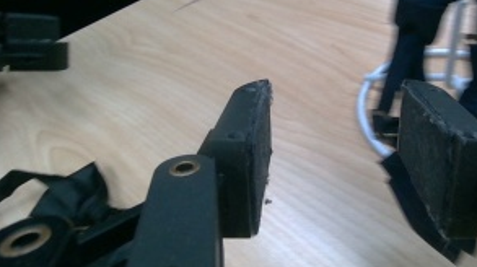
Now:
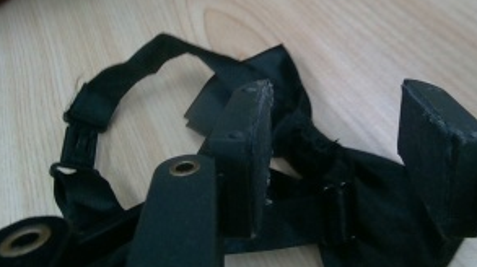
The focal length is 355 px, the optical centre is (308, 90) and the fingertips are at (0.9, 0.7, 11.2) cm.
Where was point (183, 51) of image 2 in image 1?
[29, 178]
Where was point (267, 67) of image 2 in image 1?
[83, 177]
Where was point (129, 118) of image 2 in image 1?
out of view
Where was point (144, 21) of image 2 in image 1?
[5, 164]
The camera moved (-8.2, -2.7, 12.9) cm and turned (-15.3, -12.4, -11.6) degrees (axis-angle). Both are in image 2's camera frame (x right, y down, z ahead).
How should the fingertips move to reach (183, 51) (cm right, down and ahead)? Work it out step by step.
Same point in image 1: (29, 178)
Lens distortion: too large to triangulate
Estimated depth ≈ 15.3 cm
Right of the camera = (x − centre x) × depth ÷ focal length = (183 − 308) × 15.3 ÷ 355 = -5.4 cm
Down from the camera = (y − centre y) × depth ÷ focal length = (51 − 90) × 15.3 ÷ 355 = -1.7 cm
From the fingertips = (right, down, depth) − fingertips = (-5.4, -1.7, 15.3) − (0.9, 0.7, 11.2) = (-6.3, -2.4, 4.1) cm
Is that point where the fingertips would close? no
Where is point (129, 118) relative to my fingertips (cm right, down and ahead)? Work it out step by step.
Same point in image 1: out of view, so can't triangulate
Estimated depth ≈ 14.6 cm
Right of the camera = (x − centre x) × depth ÷ focal length = (129 − 308) × 14.6 ÷ 355 = -7.4 cm
Down from the camera = (y − centre y) × depth ÷ focal length = (118 − 90) × 14.6 ÷ 355 = 1.2 cm
From the fingertips = (right, down, depth) − fingertips = (-7.4, 1.2, 14.6) − (0.9, 0.7, 11.2) = (-8.3, 0.5, 3.4) cm
Is that point where the fingertips would close? no
